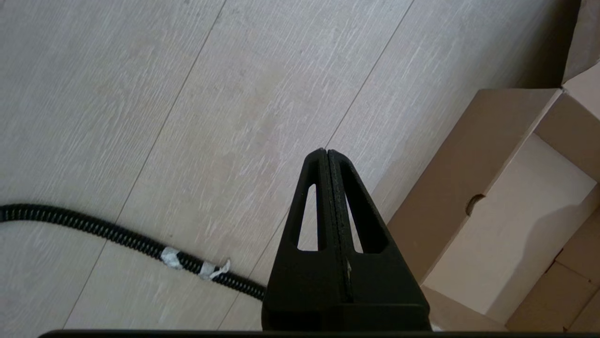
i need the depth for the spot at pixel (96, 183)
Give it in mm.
413 millimeters.
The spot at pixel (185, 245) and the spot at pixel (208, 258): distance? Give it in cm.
3.9 centimeters.
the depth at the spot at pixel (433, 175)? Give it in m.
0.434 meters.
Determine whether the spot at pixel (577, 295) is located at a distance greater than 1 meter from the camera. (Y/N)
N.
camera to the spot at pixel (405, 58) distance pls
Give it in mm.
414 millimeters.
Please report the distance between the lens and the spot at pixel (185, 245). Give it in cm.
44.9 centimeters.
